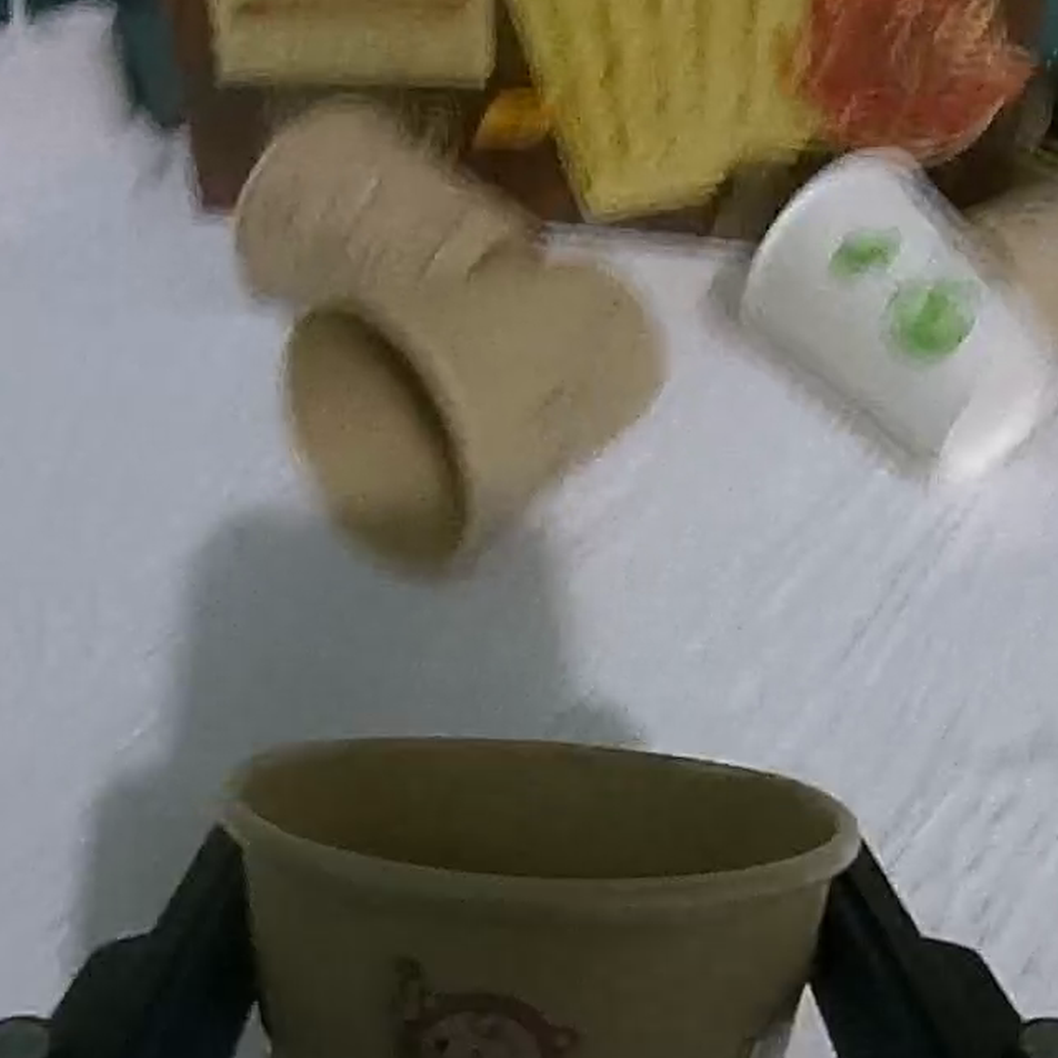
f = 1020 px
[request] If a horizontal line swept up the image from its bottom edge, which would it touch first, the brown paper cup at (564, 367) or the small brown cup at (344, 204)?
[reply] the brown paper cup
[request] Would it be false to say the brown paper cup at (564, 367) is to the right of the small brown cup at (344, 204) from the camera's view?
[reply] no
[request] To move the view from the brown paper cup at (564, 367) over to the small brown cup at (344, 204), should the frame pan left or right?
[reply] left
